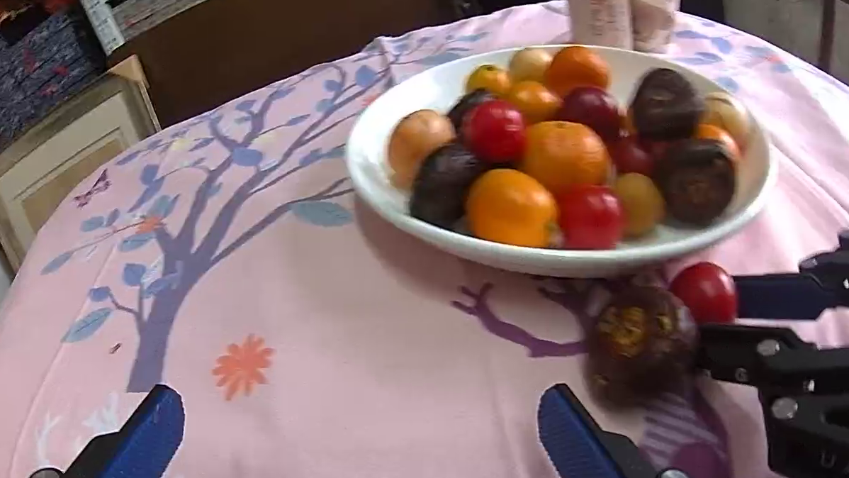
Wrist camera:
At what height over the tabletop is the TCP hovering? around 34 millimeters
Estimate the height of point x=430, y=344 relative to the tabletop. around 0 millimeters
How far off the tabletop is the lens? around 145 millimeters
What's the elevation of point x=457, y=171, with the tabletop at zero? around 44 millimeters
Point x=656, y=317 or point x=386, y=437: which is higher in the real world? point x=656, y=317
